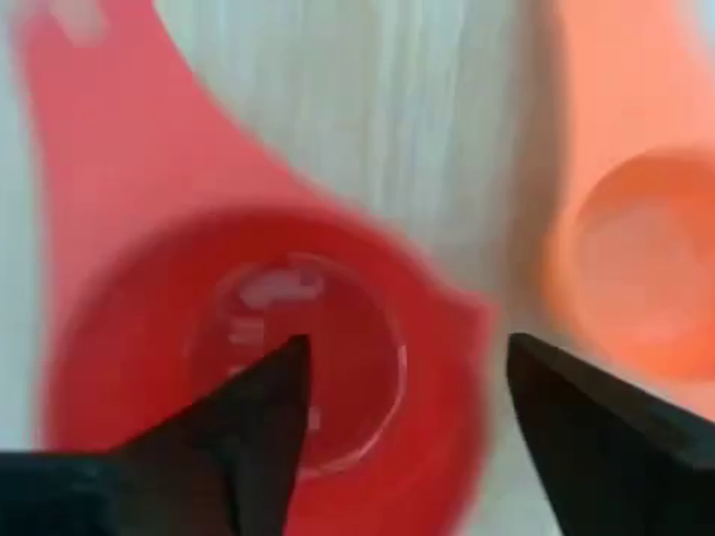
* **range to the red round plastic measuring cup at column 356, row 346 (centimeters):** 15
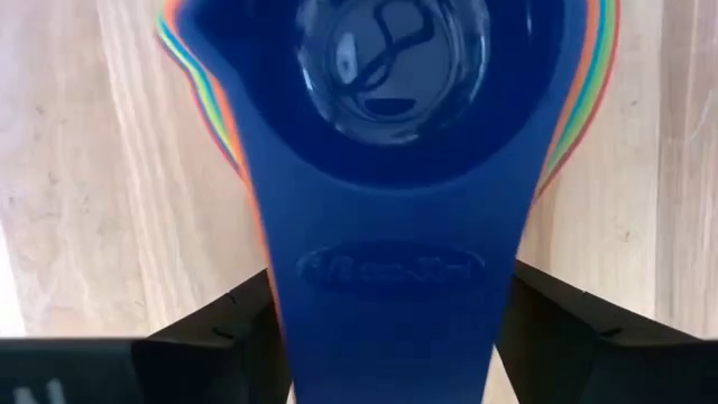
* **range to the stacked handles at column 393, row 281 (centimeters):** 6
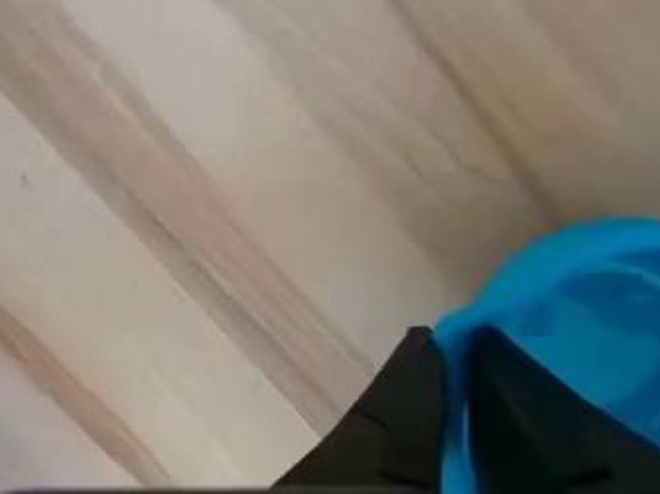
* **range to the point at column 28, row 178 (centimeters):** 14
